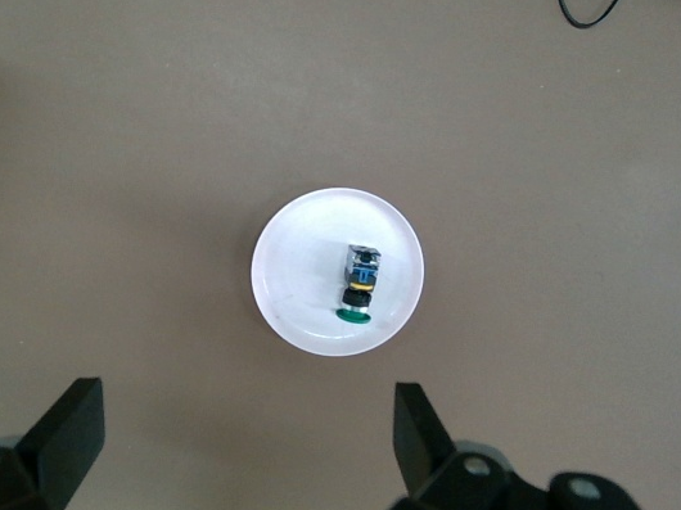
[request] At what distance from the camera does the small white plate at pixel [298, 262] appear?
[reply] 54.6 cm
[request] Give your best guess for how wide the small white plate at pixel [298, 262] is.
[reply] 18.6 cm
